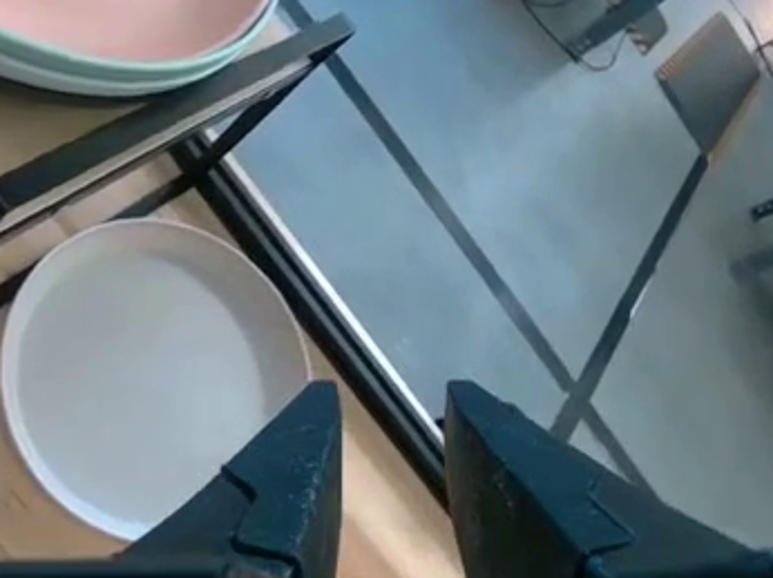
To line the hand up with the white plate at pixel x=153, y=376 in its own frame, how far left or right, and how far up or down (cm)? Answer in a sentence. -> Move the gripper 11.6 cm to the left and 14.0 cm down.
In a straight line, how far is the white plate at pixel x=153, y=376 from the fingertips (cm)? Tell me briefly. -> It's 33.4 cm.
